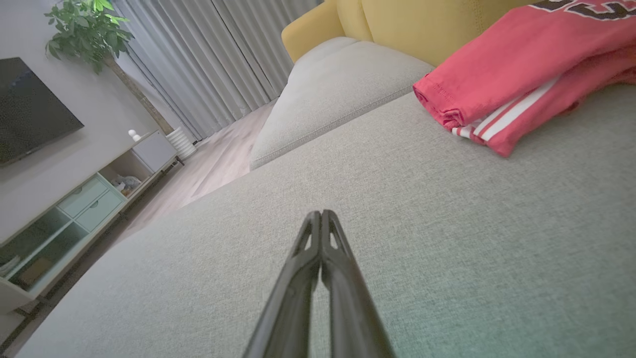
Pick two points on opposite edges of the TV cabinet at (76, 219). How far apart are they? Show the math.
Physical size ~ 34.6 cm
Edges: (59, 201), (95, 239)
Apparent size = sqrt((95 - 59)**2 + (239 - 201)**2) = 52 px
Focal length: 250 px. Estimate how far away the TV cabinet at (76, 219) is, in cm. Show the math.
Distance from the camera = focal length * physical size / apparent size = 250 * 34.6 / 52 = 166.3 cm
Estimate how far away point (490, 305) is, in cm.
12.7
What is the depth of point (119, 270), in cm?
38.8
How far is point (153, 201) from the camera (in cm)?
225.6
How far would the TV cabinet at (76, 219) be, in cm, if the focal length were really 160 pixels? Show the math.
Distance from the camera = focal length * physical size / apparent size = 160 * 34.6 / 52 = 106.5 cm
